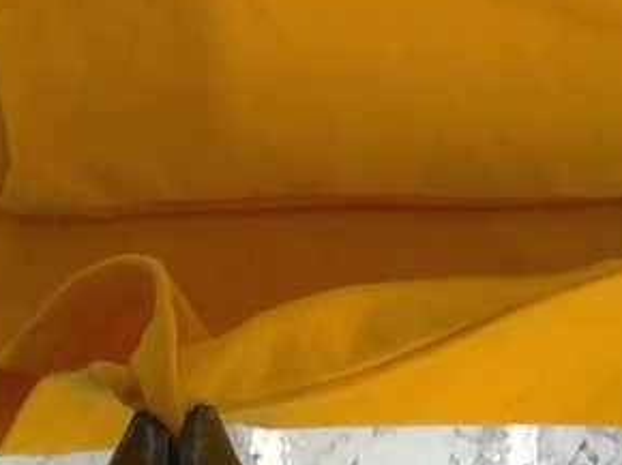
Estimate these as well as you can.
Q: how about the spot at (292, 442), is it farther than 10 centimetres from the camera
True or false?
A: True.
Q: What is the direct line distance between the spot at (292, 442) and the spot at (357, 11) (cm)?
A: 13.9 centimetres.
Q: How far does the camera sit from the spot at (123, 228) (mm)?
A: 247 millimetres.
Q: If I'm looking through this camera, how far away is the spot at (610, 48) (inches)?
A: 11.8 inches.
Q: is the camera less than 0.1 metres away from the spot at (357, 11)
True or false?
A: False.
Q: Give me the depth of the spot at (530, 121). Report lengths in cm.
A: 29.2 centimetres.
